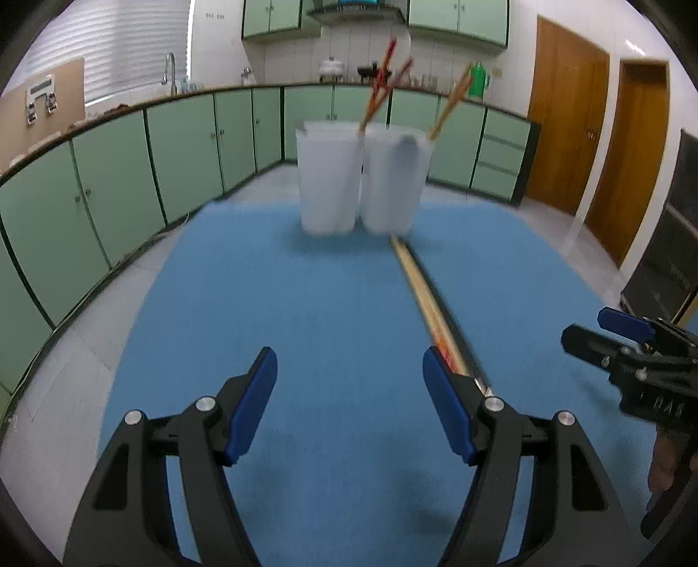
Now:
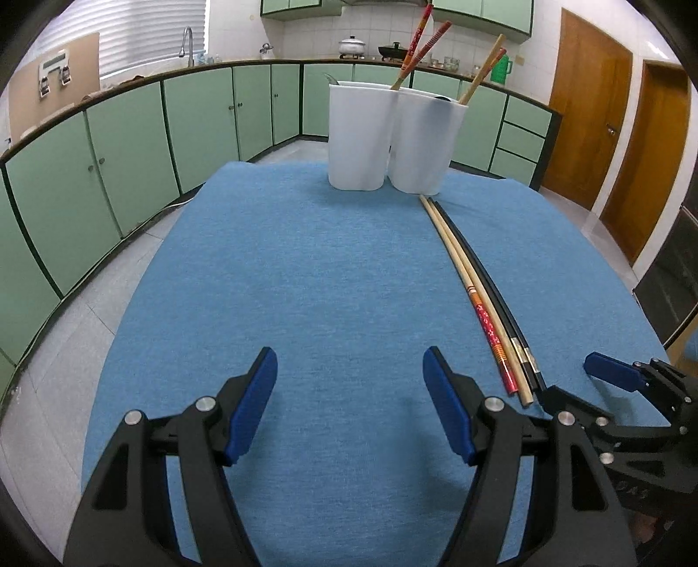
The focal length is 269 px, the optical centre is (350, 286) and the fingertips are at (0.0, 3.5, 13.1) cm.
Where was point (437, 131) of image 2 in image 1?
[405, 172]
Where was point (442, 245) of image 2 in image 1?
[412, 290]
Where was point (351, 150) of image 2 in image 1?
[321, 197]
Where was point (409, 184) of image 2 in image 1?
[380, 224]
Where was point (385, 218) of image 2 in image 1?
[357, 263]
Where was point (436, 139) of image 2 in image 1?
[404, 180]
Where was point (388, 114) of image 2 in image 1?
[354, 162]
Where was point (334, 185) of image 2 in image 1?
[307, 230]
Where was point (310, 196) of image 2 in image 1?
[286, 241]
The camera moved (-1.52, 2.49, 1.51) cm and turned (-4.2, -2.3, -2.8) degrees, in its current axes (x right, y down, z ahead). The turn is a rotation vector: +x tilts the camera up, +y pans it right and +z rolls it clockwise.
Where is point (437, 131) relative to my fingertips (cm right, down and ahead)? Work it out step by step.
Same point in image 1: (405, 172)
Lens distortion: too large to triangulate
Depth ≈ 23.9 cm
Right of the camera ≈ 9.2 cm
Down from the camera ≈ -16.4 cm
From the fingertips = (right, down, depth) - fingertips = (9.2, -16.4, 23.9) - (0.0, 3.5, 13.1) = (9.2, -19.9, 10.8) cm
Between the fingers? no
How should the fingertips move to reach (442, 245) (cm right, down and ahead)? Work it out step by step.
Same point in image 1: (412, 290)
Lens distortion: too large to triangulate
Depth ≈ 23.3 cm
Right of the camera ≈ 8.4 cm
Down from the camera ≈ -3.7 cm
From the fingertips = (right, down, depth) - fingertips = (8.4, -3.7, 23.3) - (0.0, 3.5, 13.1) = (8.4, -7.2, 10.2) cm
Between the fingers? no
